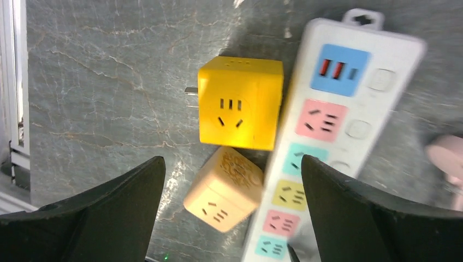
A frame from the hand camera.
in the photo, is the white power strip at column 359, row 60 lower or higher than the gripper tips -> higher
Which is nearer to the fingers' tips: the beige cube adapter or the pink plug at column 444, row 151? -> the beige cube adapter
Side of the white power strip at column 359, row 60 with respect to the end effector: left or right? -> right
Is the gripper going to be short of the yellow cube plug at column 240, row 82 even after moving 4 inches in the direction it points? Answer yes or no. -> no
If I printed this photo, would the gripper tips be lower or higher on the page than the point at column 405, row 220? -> higher
